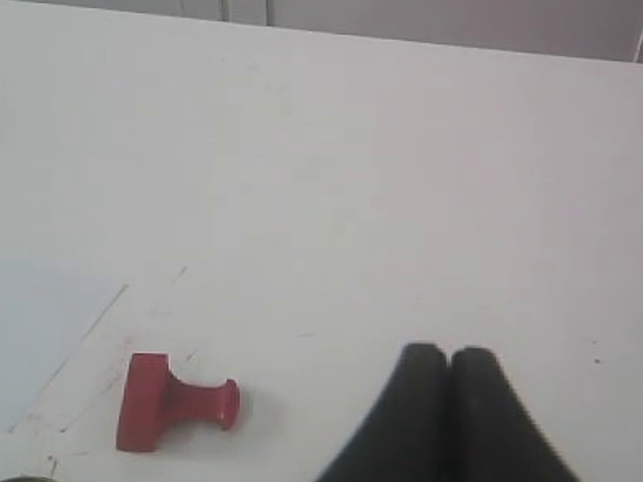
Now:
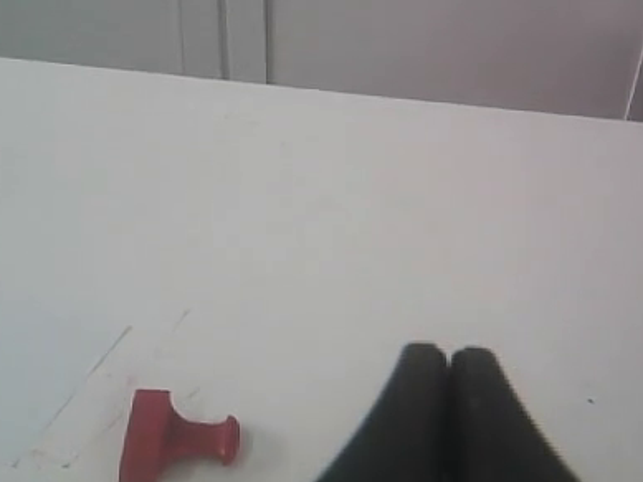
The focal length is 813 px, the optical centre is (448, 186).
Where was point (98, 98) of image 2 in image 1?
[89, 41]
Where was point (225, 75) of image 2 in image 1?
[224, 14]
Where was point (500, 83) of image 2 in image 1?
[507, 22]
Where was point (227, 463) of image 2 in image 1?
[226, 427]
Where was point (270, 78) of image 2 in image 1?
[270, 17]
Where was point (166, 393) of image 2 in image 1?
[163, 357]
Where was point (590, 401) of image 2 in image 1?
[598, 362]
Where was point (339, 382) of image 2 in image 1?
[341, 342]
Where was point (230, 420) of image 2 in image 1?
[229, 383]
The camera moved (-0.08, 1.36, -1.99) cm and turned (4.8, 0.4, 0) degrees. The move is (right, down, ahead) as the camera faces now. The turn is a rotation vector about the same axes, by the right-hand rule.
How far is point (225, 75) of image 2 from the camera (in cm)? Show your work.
Same point in image 1: (224, 14)
Lens distortion: small
With the camera's turn undone = (224, 14) rotated by (-4.8, -0.4, 0) degrees = (221, 84)
Shift in y = 84 - 75 = 9 px, too small to triangulate
Depth by eye ≈ 94.9 cm
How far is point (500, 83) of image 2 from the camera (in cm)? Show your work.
Same point in image 1: (507, 22)
Lens distortion: small
With the camera's turn undone = (507, 22) rotated by (-4.8, -0.4, 0) degrees = (501, 92)
Shift in y = 92 - 83 = 9 px, too small to triangulate
Depth by eye ≈ 96.6 cm
